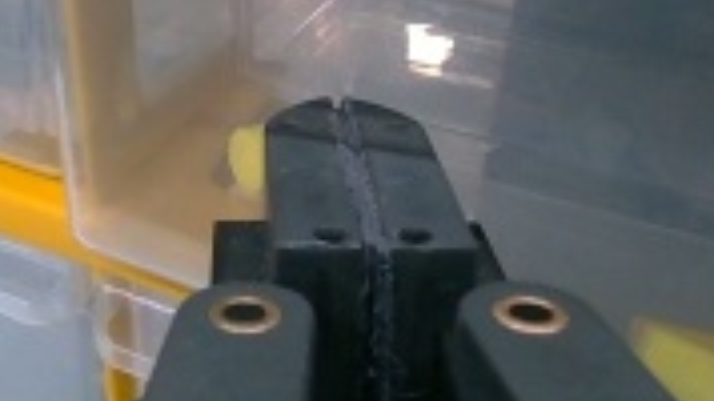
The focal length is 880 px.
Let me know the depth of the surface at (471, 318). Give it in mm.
It's roughly 76 mm from the lens.
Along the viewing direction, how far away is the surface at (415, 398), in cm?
I'd say 8.9 cm.
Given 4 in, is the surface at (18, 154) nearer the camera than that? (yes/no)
no
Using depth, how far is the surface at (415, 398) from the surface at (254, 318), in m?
I'd say 0.022 m.
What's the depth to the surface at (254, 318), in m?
It's 0.075 m away.
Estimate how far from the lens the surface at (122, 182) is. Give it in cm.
It's about 14.6 cm away.
